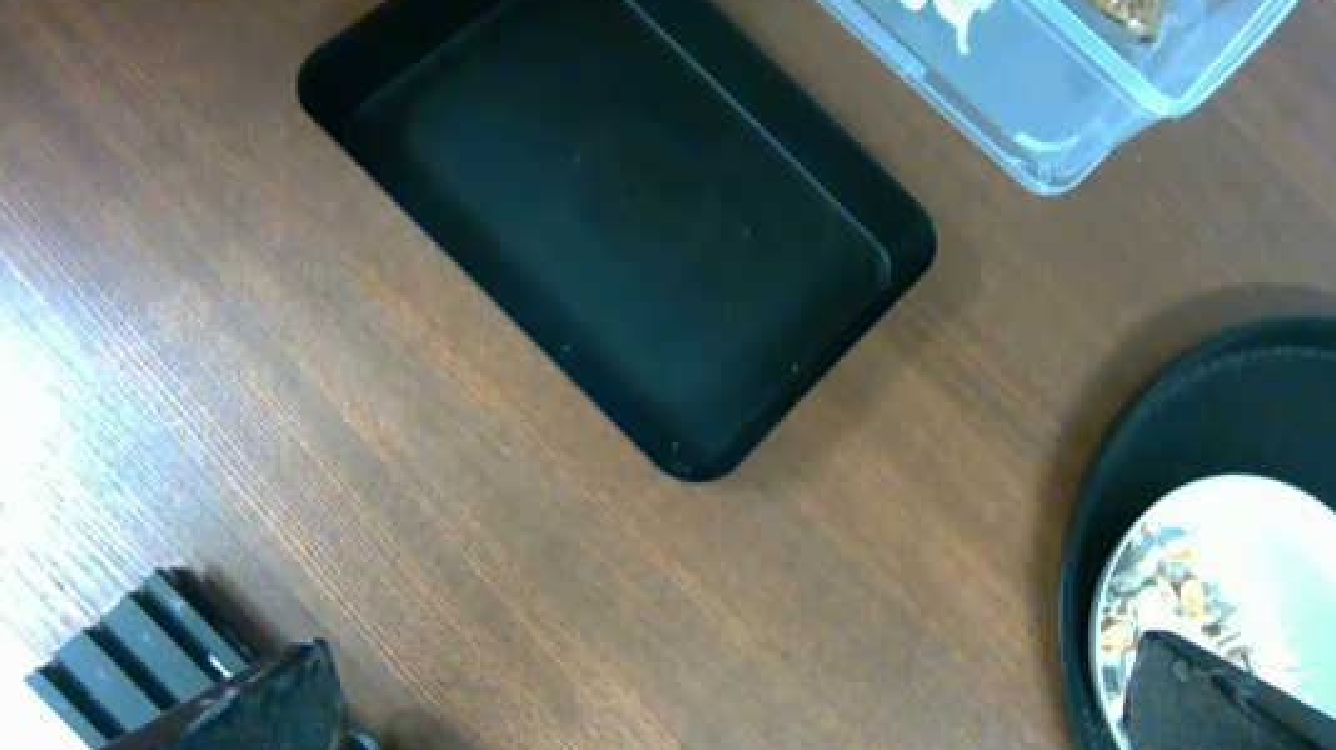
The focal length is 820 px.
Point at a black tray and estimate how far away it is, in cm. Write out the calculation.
Pixel: (631, 178)
Endpoints: (490, 293), (746, 37)
Apparent size = √((746 − 490)² + (293 − 37)²) = 362 px
Physical size ≈ 19.1 cm
Distance = focal length × physical size ÷ apparent size = 820 × 19.1 ÷ 362 = 43.3 cm
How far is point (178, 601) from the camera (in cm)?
33.4
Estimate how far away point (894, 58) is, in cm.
46.4
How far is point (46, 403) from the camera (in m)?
0.351
